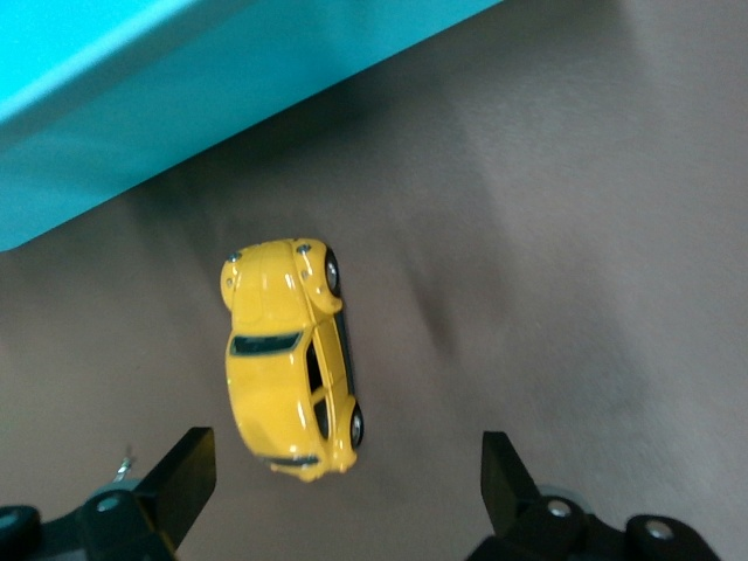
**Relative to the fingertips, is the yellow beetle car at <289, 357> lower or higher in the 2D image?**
higher

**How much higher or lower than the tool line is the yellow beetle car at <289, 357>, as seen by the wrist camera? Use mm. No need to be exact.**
39 millimetres up

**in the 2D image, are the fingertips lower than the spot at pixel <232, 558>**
no

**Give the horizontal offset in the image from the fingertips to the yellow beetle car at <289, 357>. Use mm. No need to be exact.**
19 millimetres to the left

